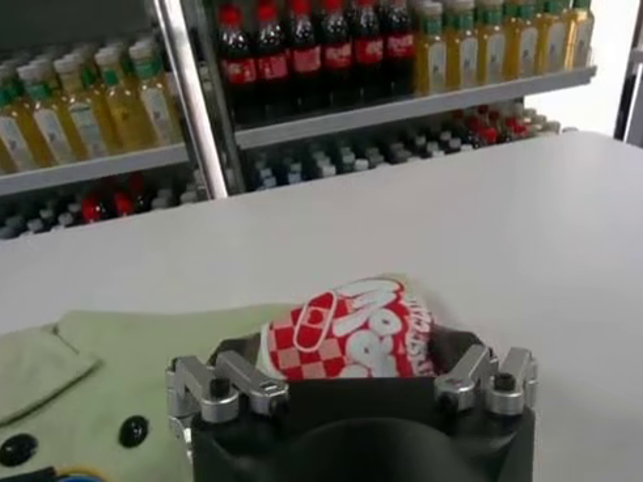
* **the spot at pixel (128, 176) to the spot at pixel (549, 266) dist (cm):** 107
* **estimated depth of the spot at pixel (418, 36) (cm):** 96
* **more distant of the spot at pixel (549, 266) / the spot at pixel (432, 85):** spot at pixel (432, 85)
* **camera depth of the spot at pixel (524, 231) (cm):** 34
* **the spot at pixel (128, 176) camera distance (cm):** 113
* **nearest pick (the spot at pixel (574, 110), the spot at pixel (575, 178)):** spot at pixel (575, 178)
